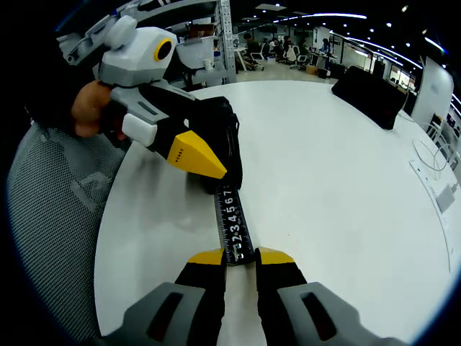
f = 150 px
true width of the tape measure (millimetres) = 23
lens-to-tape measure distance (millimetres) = 120
